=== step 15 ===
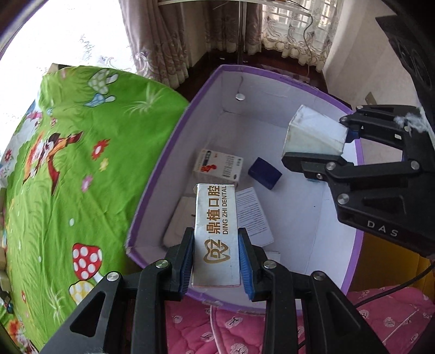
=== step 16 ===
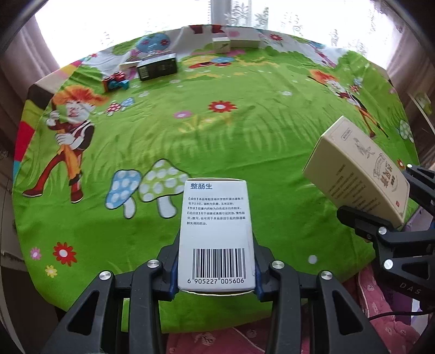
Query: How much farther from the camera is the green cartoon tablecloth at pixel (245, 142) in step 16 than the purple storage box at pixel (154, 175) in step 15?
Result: 29 millimeters.
